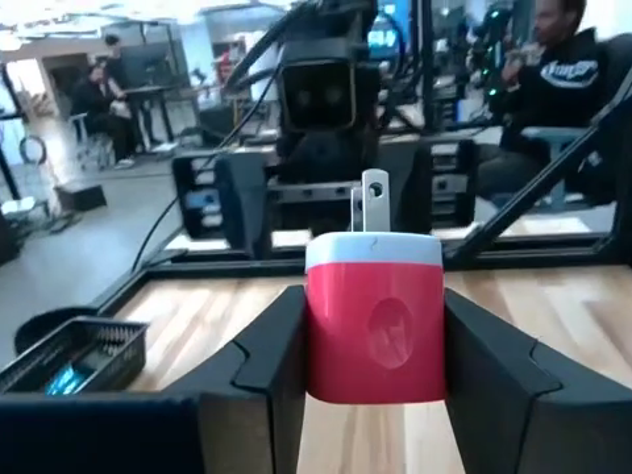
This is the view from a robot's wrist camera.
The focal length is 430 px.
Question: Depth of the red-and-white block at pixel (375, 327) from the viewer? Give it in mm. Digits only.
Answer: 87

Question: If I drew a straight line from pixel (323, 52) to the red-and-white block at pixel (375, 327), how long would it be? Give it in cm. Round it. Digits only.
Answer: 20

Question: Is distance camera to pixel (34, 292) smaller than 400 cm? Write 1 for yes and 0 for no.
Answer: 1

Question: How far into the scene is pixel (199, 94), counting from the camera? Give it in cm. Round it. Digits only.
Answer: 487

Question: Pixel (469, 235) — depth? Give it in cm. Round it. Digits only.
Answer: 64

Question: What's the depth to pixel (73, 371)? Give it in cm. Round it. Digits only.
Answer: 49

